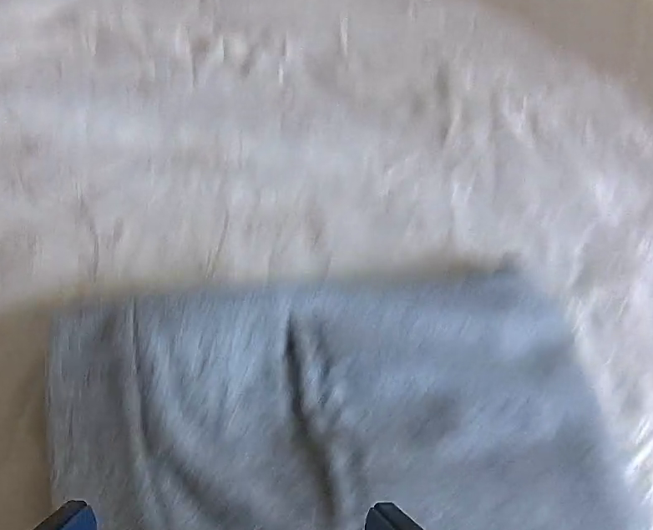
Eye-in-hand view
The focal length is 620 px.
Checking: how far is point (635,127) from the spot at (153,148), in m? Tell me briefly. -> approx 0.664 meters
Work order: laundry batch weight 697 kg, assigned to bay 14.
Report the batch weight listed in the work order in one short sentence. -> The batch weight is 697 kg.
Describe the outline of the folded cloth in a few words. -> Roughly rectangular
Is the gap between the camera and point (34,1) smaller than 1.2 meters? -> yes
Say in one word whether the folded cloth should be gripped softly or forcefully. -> Softly
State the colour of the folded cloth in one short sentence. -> The folded cloth is grey.
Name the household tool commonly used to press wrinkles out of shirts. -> A clothes iron
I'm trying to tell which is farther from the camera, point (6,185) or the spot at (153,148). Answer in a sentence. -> It would be the spot at (153,148).
